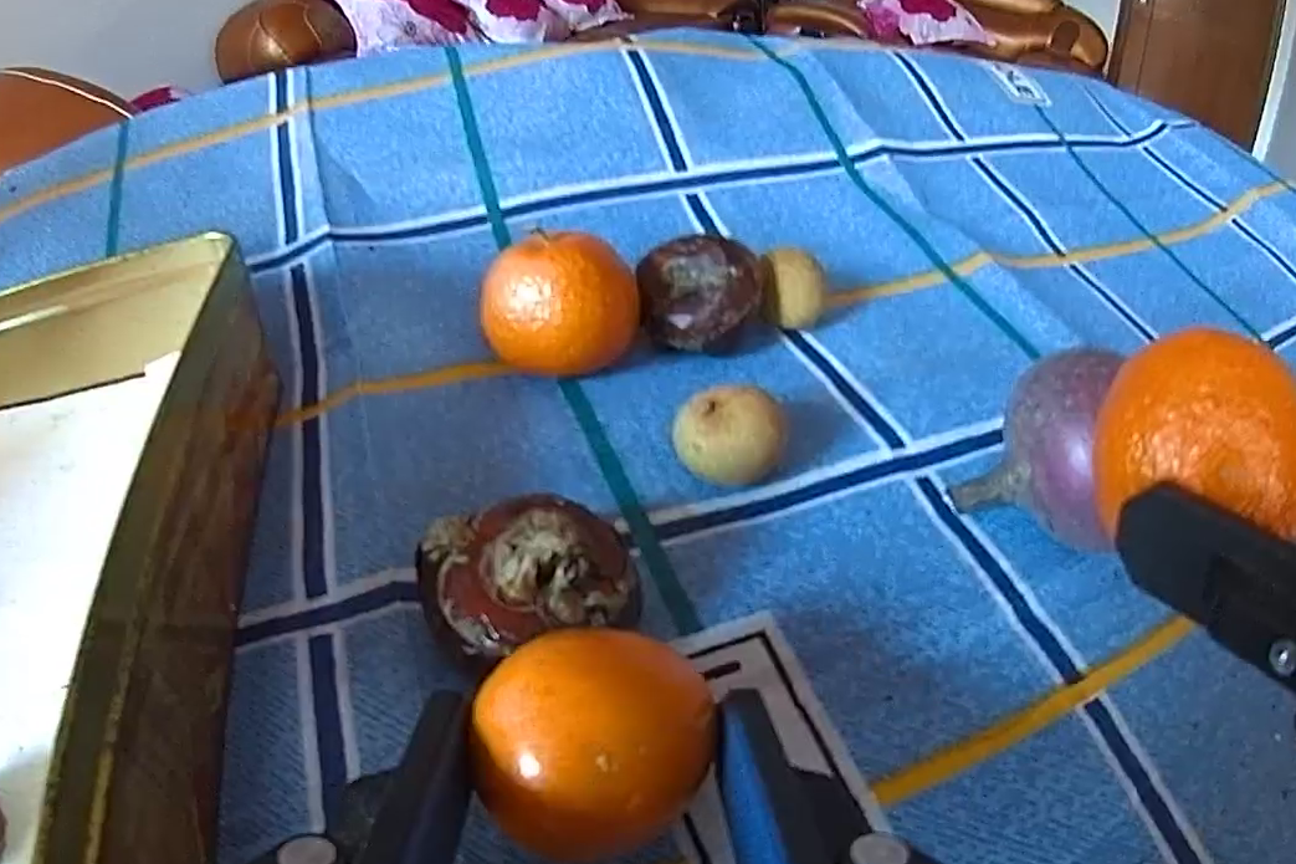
Please identify which of the tangerine at [556, 306] and the gold tray is nearest the camera.

gold tray

Report the depth value at the dark fruit at [701, 284]. I need it in cm. A rough figure will do.

22

What gripper opening do I need for the tangerine at [556, 306], in cm? A rough figure will do.

4

Set the gripper width for the smooth orange at [590, 726]: how wide is it, in cm? A rough figure will do.

3

